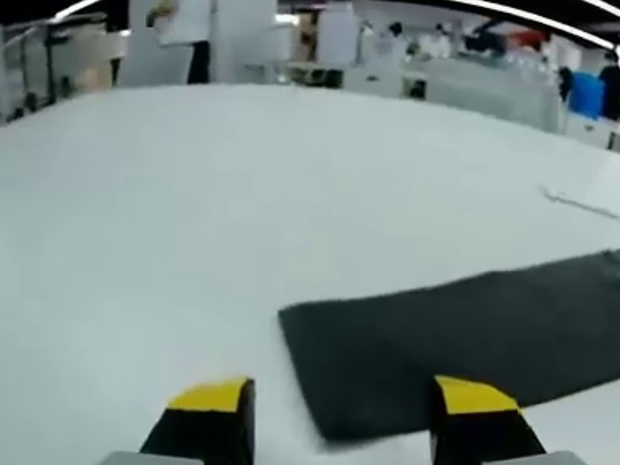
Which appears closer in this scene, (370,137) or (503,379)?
(503,379)

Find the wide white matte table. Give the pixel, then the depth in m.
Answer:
(103, 246), 0.286 m

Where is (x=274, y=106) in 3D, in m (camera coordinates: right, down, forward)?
(-0.086, -0.295, 0.761)

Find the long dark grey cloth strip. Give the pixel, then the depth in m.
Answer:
[494,342], 0.178 m

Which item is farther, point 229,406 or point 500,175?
point 500,175

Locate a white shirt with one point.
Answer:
(186, 5)

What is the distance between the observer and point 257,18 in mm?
2344

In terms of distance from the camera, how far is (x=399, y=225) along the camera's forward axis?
314 millimetres

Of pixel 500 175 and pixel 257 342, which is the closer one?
pixel 257 342

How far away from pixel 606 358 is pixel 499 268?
12.1cm

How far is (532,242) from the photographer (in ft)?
0.93

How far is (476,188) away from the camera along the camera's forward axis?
0.39 meters

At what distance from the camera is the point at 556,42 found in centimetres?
392.1

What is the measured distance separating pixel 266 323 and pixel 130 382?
3.76 inches

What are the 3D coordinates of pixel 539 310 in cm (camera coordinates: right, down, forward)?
(16.0, 5.5, 19.5)

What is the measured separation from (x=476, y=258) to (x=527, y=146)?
1.664 feet

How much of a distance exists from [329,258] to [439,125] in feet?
1.76

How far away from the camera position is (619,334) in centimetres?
16.8

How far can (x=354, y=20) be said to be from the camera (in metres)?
2.02

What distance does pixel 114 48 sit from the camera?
3581mm
